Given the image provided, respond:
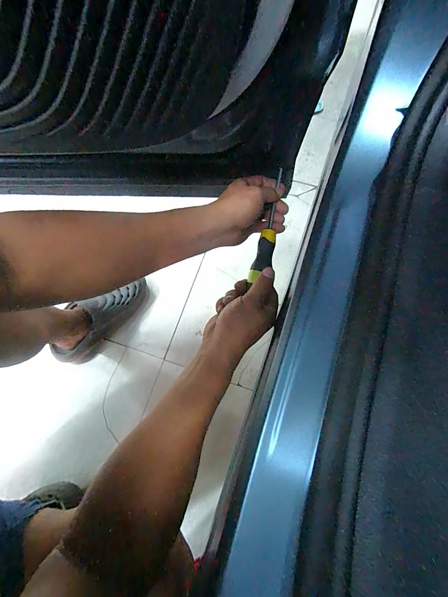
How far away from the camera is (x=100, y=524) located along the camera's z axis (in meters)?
0.24

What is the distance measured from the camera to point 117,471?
0.888ft

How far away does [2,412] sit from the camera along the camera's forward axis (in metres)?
0.59

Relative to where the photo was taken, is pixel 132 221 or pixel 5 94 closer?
pixel 5 94

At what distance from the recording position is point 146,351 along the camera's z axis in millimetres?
667

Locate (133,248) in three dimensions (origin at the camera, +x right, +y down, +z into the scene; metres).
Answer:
(-0.103, -0.057, 0.306)

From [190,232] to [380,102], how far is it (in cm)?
23.6

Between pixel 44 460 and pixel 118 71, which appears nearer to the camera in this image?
pixel 118 71

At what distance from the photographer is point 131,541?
23.3 centimetres

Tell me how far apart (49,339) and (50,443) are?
0.33 m

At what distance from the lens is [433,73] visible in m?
0.23

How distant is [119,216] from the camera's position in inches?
11.81

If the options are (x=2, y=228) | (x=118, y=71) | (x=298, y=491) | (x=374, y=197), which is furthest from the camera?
(x=374, y=197)

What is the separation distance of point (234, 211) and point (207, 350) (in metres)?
0.17

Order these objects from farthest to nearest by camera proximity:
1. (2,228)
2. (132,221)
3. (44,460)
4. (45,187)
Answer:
(44,460) → (45,187) → (132,221) → (2,228)

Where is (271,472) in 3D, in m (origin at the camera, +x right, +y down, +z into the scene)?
(0.039, 0.143, 0.222)

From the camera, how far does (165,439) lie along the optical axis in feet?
0.93

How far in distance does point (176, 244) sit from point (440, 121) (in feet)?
0.90

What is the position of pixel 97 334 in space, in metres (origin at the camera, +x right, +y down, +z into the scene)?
(-0.300, 0.086, 0.641)

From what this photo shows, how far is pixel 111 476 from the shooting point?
269mm

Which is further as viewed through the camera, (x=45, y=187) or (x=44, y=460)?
(x=44, y=460)

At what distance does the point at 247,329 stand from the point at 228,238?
0.13 m

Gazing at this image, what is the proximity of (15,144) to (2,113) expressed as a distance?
0.108ft
